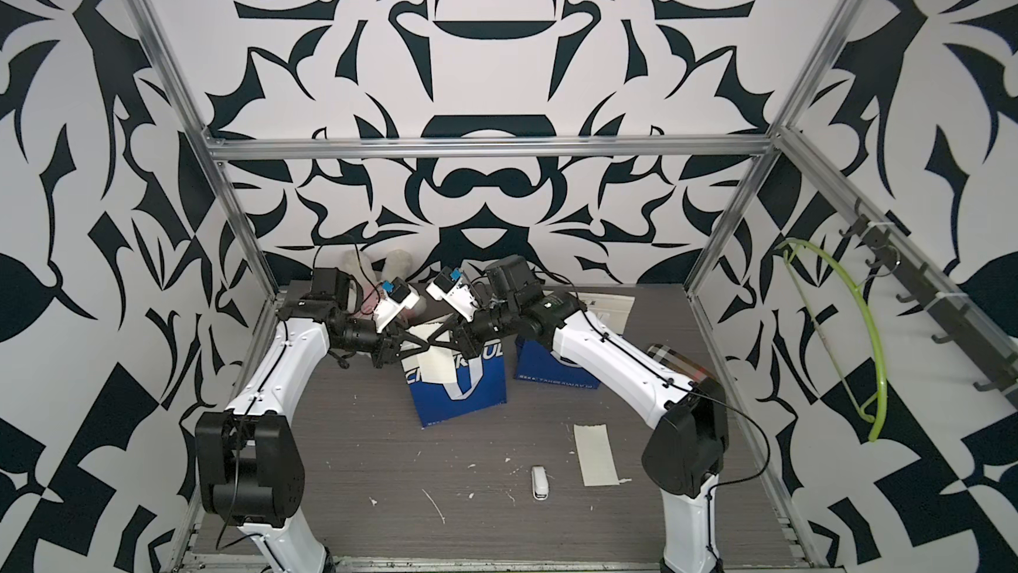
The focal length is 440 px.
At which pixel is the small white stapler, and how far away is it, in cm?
(541, 489), 84.7 cm
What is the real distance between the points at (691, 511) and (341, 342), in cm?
55.5
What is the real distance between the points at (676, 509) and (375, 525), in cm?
54.1
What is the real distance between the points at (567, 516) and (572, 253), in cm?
67.2
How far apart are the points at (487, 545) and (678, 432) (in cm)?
47.3
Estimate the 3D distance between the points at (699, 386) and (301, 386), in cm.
48.8
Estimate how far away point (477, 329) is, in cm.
72.7
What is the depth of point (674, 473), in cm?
52.3
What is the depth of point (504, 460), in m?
0.915
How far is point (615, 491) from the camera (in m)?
0.881
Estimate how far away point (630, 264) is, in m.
1.224
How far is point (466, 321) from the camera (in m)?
0.727
